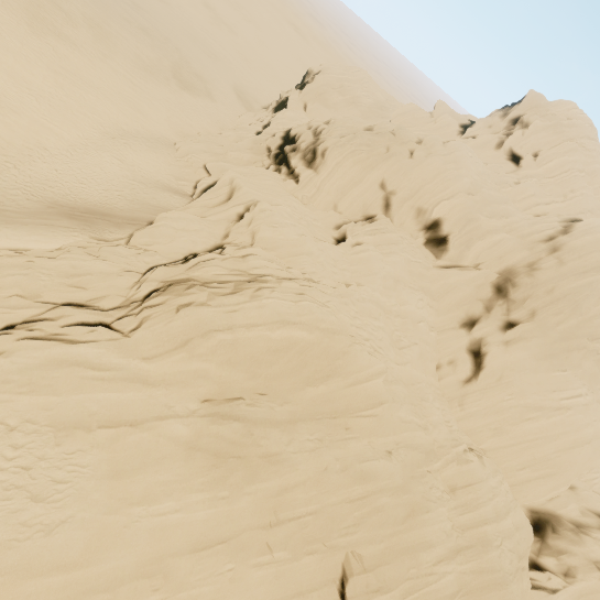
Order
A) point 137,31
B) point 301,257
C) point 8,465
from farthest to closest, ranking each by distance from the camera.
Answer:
point 137,31 → point 301,257 → point 8,465

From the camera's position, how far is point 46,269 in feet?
52.6

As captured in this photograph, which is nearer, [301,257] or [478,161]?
[301,257]

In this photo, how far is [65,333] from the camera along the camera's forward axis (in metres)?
12.5

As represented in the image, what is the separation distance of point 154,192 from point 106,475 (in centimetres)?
2725

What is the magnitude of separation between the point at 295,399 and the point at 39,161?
1096 inches

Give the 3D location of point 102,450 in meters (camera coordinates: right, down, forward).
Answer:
(-6.46, 4.95, 11.39)

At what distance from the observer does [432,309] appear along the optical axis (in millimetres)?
25413

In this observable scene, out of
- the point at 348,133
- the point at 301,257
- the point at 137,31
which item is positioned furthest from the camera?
the point at 137,31

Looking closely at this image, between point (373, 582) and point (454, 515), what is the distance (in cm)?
515

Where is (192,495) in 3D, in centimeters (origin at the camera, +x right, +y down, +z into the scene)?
(-393, 714, 1269)

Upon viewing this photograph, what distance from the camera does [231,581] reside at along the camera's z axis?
1449 centimetres

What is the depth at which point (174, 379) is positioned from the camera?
13.0 metres

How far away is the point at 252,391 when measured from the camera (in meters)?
14.6

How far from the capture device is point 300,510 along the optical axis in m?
14.5

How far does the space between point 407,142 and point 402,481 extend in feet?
80.0

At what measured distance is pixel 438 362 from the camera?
24591mm

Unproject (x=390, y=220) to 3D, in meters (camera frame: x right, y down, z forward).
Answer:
(7.03, -6.17, 27.65)

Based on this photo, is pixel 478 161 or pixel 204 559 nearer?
pixel 204 559

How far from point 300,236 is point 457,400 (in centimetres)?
1450

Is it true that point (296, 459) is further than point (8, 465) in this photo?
Yes

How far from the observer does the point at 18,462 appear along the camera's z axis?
9.95 metres

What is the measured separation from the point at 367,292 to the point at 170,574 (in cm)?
1561
